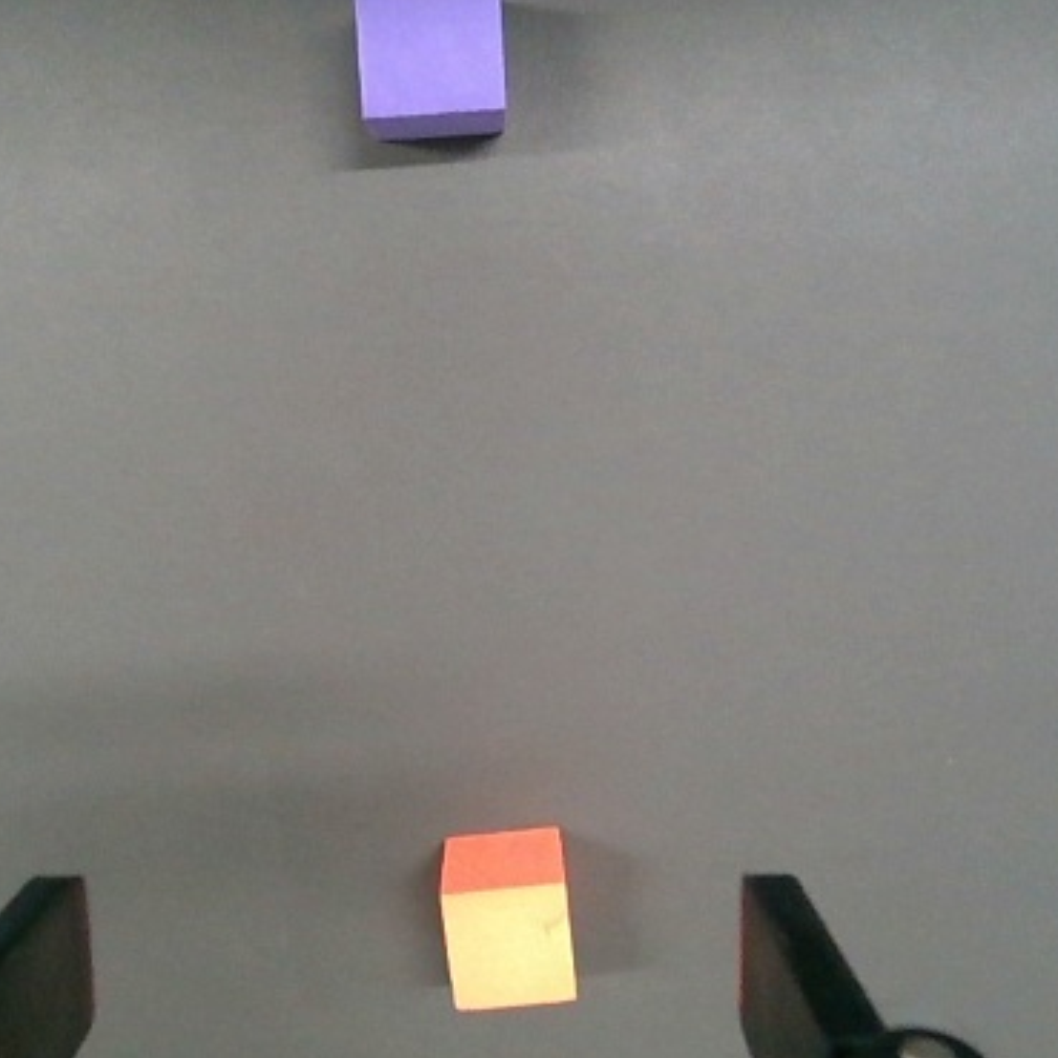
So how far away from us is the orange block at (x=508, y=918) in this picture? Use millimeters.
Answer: I'd estimate 530 millimeters.
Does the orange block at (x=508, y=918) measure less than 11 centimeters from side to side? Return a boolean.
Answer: true
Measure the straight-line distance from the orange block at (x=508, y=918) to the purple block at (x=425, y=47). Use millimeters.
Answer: Somewhere around 397 millimeters.
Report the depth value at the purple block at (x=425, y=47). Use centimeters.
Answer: 46.7 centimeters.
